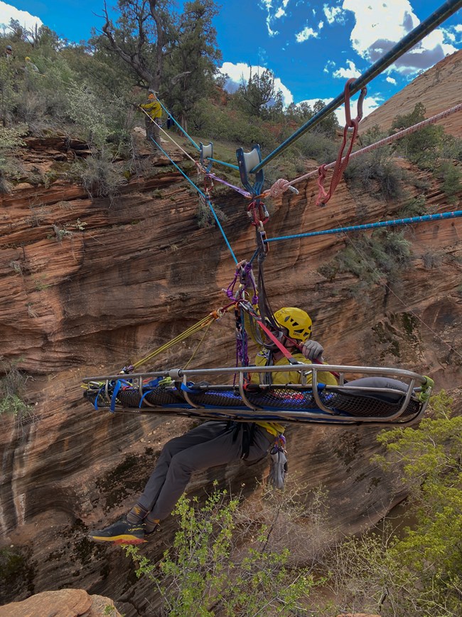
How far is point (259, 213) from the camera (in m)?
3.955
